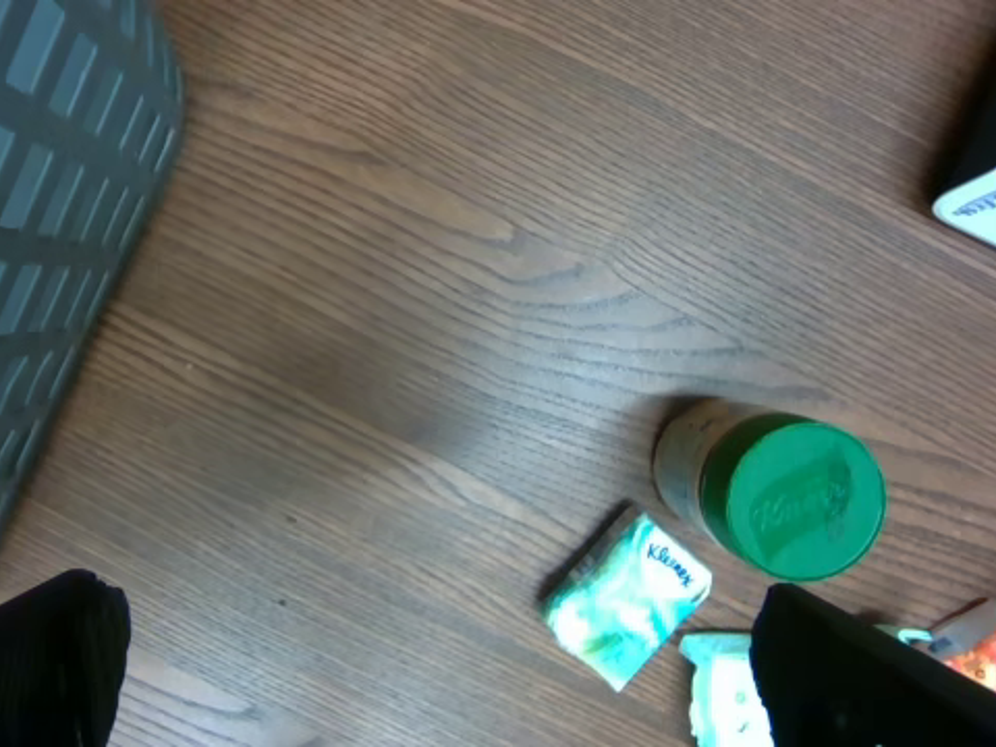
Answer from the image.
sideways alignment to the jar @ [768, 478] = right by 13.3 centimeters
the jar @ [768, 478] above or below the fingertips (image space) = above
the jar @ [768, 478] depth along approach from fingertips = 14.9 centimeters
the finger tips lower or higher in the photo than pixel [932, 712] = higher
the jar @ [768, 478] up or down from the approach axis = down
